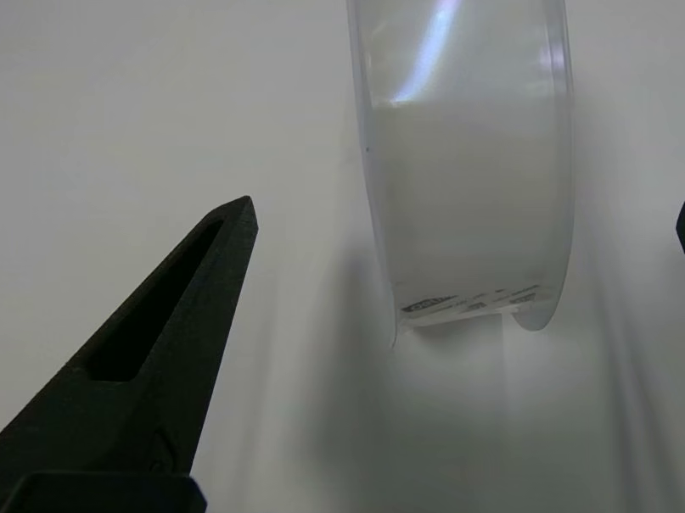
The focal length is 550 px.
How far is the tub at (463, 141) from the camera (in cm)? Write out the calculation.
Real size ≈ 3.6 cm
Opposite edges: (361, 136), (572, 117)
Apparent size = √((572 − 361)² + (136 − 117)²) = 212 px
Depth = focal length × real size ÷ apparent size = 550 × 3.6 ÷ 212 = 9.3 cm
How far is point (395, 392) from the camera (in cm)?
16.4
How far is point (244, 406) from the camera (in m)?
0.160
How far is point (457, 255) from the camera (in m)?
0.102
